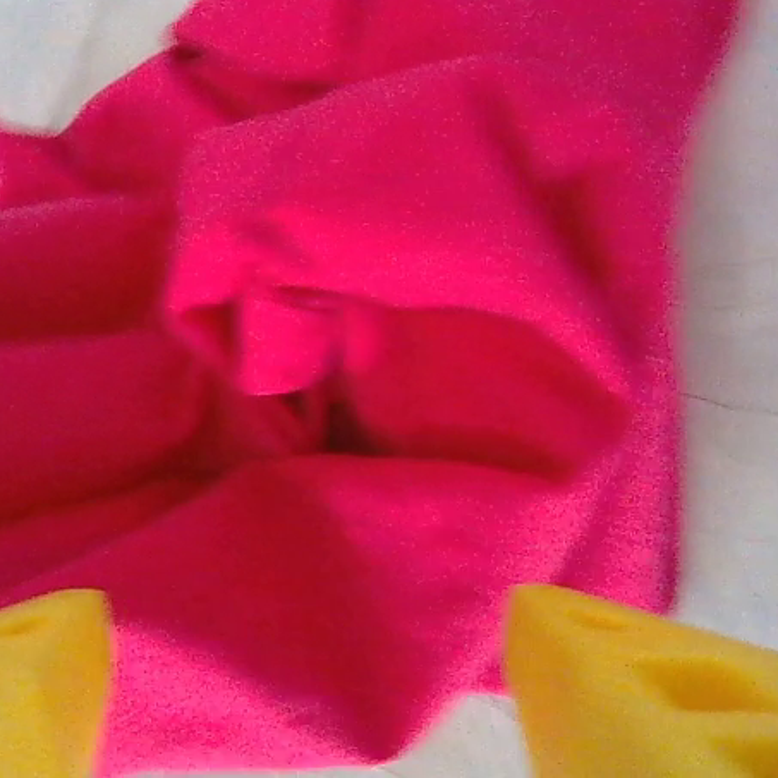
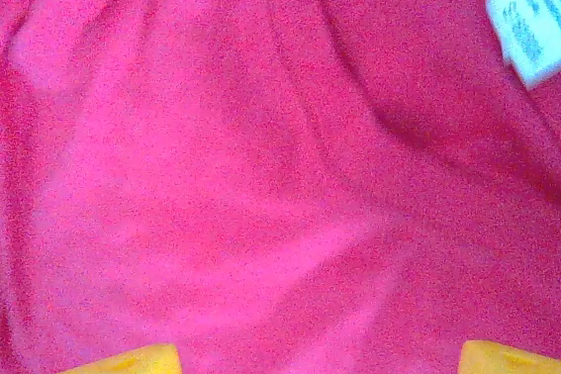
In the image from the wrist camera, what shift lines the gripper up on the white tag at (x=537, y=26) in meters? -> right 0.06 m; up 0.07 m
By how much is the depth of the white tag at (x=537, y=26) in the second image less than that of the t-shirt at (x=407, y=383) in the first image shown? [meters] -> 0.07 m
